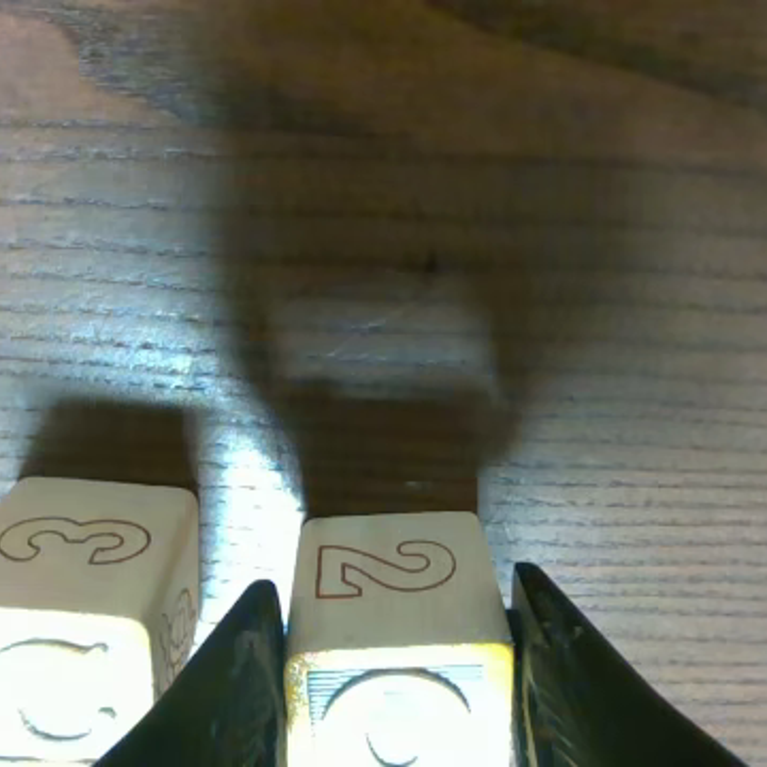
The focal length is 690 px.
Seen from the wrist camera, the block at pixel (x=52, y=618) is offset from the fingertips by 1.5 in left.
